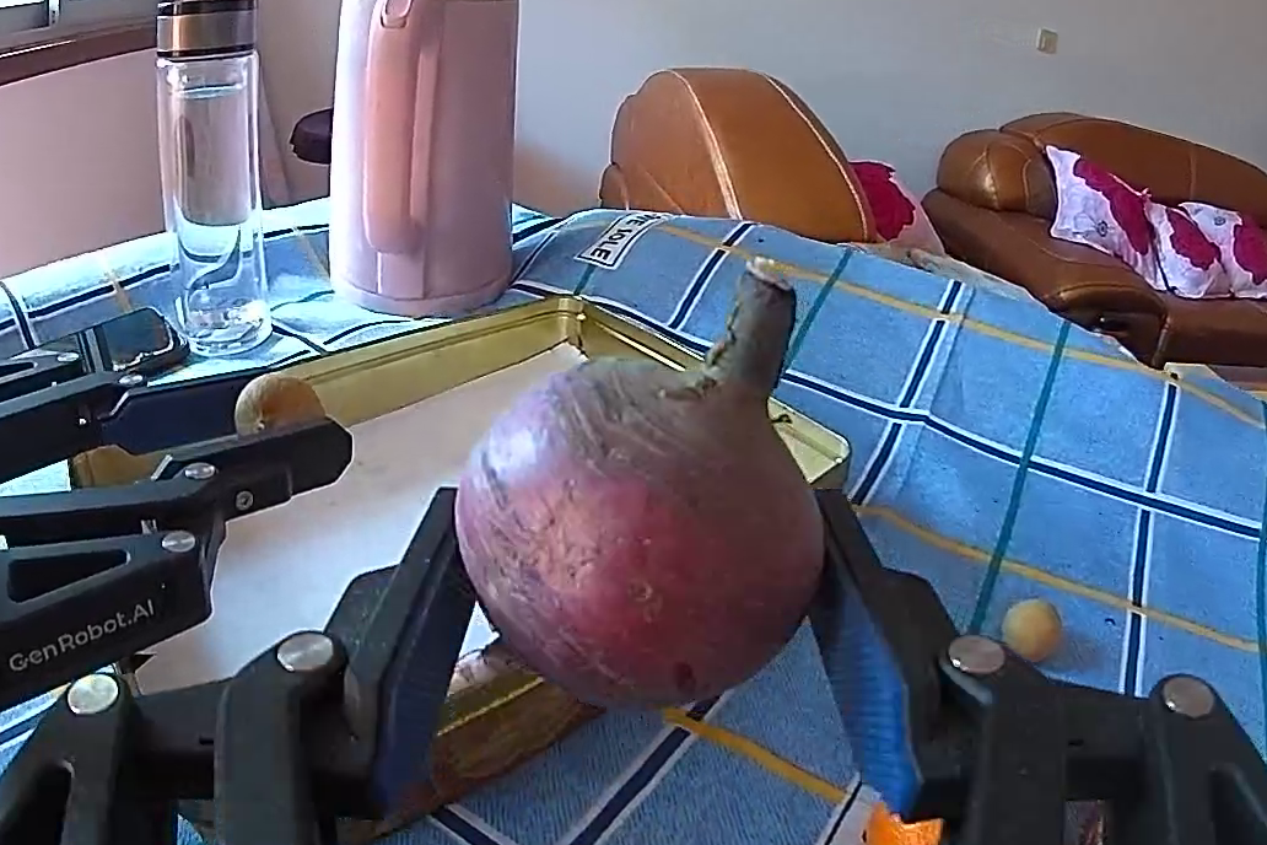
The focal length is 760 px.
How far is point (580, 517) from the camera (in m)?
0.085
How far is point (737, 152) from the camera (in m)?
1.364
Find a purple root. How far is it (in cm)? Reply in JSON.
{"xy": [636, 548], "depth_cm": 8.3}
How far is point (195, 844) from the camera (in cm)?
14.6
